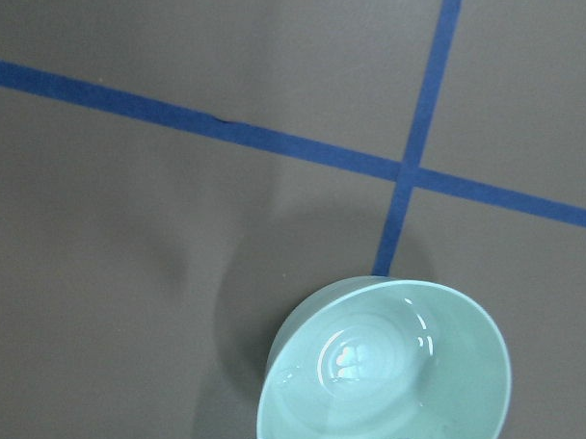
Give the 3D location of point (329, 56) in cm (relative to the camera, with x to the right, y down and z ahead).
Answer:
(1.7, -7.5, 20.6)

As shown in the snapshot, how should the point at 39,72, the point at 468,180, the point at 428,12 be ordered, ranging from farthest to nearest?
the point at 468,180
the point at 428,12
the point at 39,72

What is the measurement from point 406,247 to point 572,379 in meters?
0.144

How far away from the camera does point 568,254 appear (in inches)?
9.89

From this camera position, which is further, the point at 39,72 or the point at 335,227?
the point at 335,227

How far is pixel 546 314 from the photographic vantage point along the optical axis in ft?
0.840

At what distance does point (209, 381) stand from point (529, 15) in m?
0.242

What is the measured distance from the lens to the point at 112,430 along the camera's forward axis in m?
0.219

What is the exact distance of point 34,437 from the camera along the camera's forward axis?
21.2 cm

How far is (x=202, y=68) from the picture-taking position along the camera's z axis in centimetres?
19.7

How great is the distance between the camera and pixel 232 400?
0.749 ft

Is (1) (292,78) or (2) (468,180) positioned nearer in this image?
(1) (292,78)

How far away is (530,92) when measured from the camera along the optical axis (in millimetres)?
228

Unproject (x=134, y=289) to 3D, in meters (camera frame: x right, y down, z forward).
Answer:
(-0.074, 0.033, 0.209)

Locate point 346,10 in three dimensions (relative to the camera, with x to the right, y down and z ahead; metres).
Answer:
(0.024, -0.095, 0.203)

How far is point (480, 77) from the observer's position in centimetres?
22.2

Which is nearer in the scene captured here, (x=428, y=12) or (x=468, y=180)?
(x=428, y=12)

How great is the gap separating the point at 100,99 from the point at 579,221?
255 millimetres

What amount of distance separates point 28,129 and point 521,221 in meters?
0.244

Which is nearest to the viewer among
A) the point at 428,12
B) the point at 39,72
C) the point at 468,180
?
the point at 39,72

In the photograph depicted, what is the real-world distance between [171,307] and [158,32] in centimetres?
12.4

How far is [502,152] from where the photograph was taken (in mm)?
232
